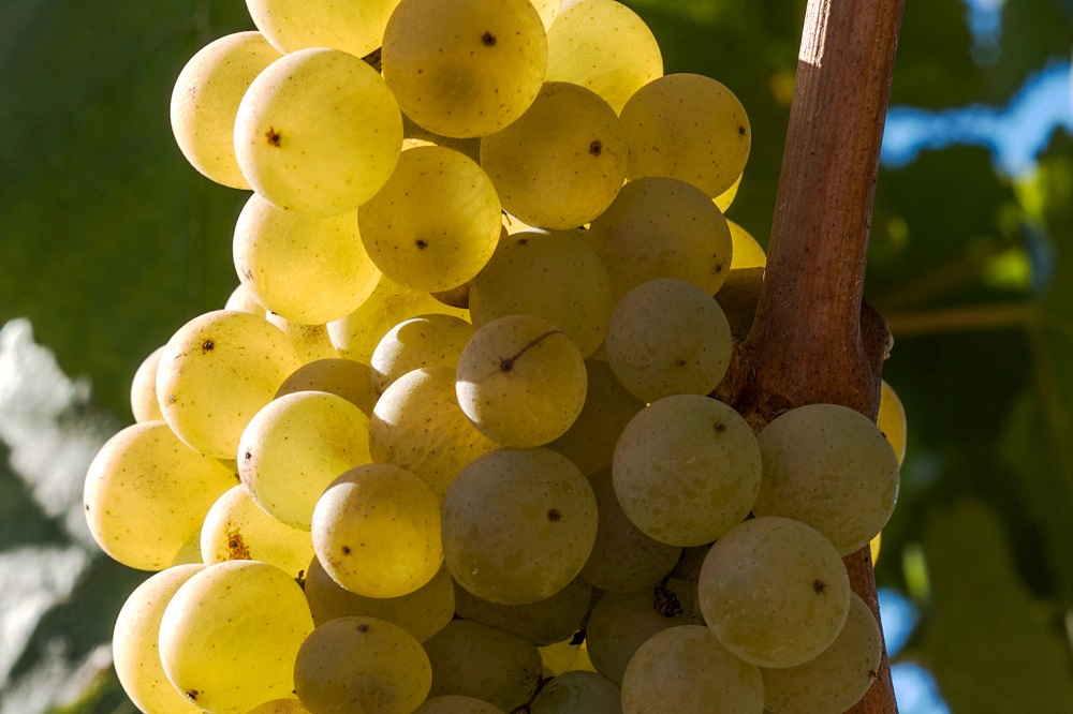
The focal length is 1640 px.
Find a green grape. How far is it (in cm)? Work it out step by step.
Position in the image: (319, 133)
Endpoints: (265, 197), (372, 69)
Size in pixels = √((372 − 265)² + (197 − 69)²) = 167 px
True size ≈ 1.5 cm
Depth = focal length × true size ÷ size in pixels = 1640 × 1.5 ÷ 167 = 14.7 cm
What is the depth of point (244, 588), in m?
0.148
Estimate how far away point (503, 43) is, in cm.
14.9
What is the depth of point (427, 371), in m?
0.148
